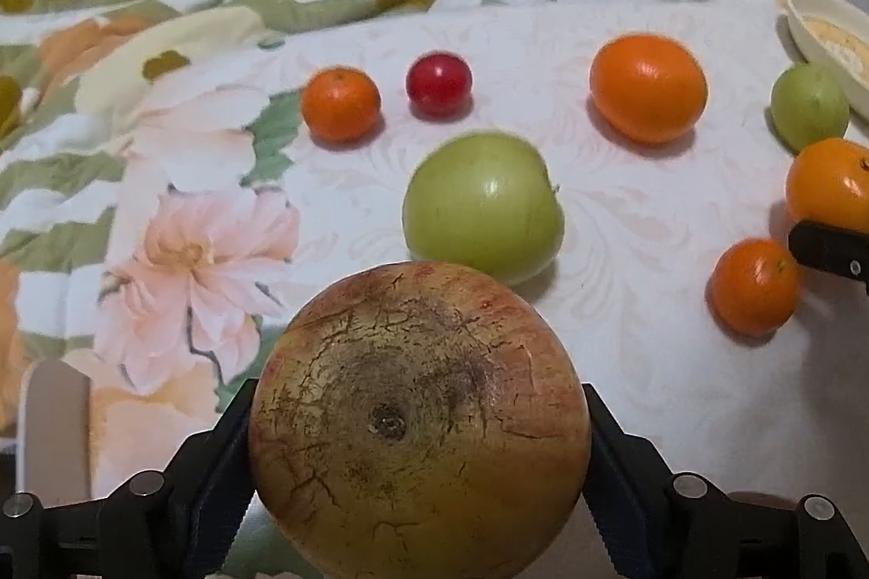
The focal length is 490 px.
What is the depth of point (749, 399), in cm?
14.7
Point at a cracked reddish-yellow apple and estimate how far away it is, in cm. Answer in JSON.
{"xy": [421, 421], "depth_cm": 8.0}
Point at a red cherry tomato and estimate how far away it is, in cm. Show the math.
Pixel: (439, 81)
Opposite edges: (406, 85), (471, 85)
Span in the image = 471 - 406 = 65 px
Real span ≈ 3.0 cm
Depth = focal length × real span / span in the image = 490 × 3.0 / 65 = 22.6 cm
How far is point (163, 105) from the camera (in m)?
0.243
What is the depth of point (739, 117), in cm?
22.6
